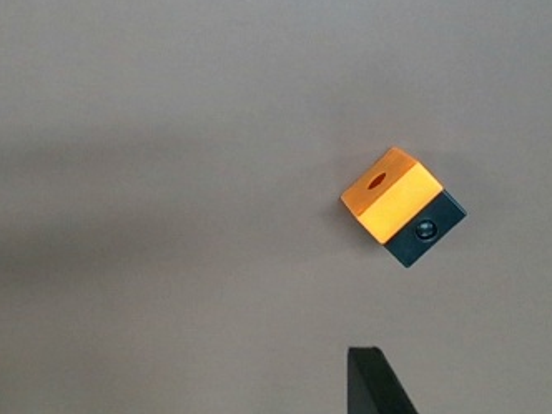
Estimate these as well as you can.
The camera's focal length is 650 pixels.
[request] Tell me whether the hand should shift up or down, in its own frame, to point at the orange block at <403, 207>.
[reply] Move the gripper down.
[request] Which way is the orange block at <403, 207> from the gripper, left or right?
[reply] Pretty sure it's right.
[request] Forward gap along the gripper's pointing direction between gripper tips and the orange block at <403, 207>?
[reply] Approx. 0.380 metres.
